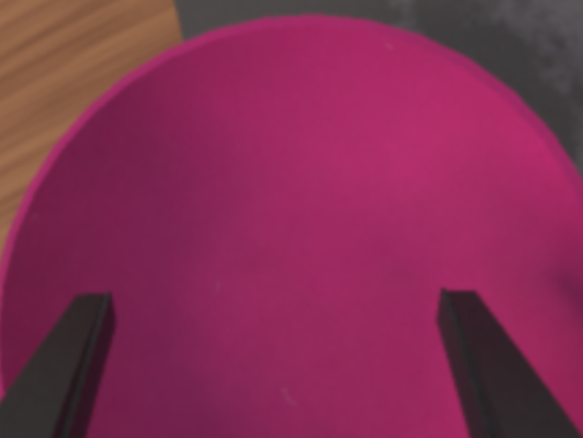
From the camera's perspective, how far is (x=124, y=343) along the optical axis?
0.640 ft

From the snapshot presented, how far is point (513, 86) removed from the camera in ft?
0.65

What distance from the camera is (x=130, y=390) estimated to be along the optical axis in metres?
0.19

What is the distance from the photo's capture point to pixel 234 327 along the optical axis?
7.64 inches

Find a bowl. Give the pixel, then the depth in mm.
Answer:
(302, 321), 190 mm

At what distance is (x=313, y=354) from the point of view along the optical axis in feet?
0.62
